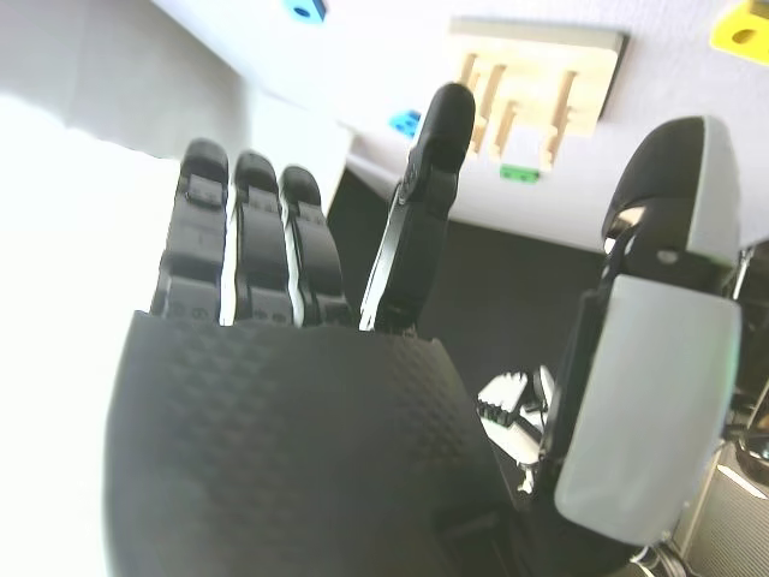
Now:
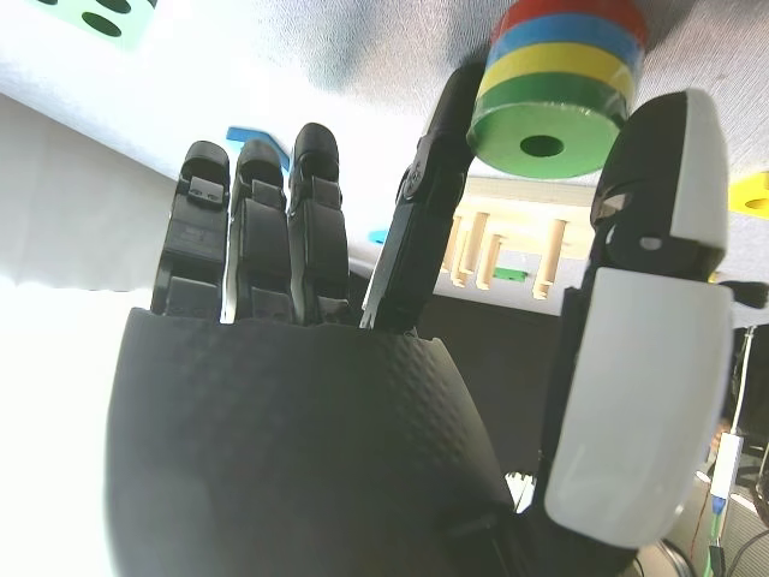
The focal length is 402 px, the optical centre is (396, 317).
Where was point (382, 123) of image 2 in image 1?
out of view
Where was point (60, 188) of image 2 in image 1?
[109, 35]
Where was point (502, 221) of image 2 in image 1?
[516, 78]
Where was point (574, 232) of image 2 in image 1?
[582, 89]
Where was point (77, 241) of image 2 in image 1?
[121, 93]
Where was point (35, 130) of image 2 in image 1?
out of view
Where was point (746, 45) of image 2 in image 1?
out of view
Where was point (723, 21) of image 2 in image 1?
out of view
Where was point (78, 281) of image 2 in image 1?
[121, 135]
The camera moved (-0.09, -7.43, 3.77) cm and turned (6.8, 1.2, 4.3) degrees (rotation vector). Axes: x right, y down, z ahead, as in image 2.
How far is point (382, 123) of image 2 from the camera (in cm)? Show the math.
Match in image 1: out of view, so can't triangulate
Estimated depth ~ 17.6 cm
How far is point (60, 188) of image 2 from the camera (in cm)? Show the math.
Match in image 1: (109, 35)
Lens distortion: too large to triangulate
Estimated depth ~ 29.3 cm
